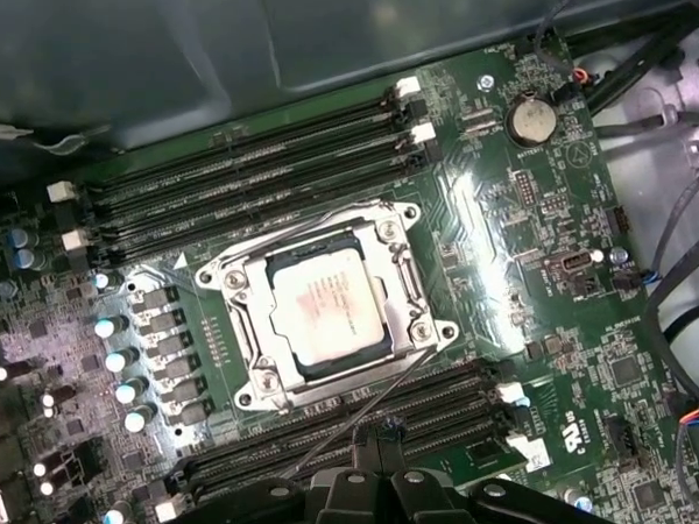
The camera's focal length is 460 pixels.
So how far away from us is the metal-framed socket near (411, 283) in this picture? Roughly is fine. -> 0.20 m, roughly.
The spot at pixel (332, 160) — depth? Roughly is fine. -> 0.21 m or so.
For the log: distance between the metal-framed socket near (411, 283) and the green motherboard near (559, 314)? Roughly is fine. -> Close to 0.07 m.
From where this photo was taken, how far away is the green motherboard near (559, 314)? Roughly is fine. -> 0.21 m from the camera.
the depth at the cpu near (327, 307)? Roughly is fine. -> Around 0.20 m.
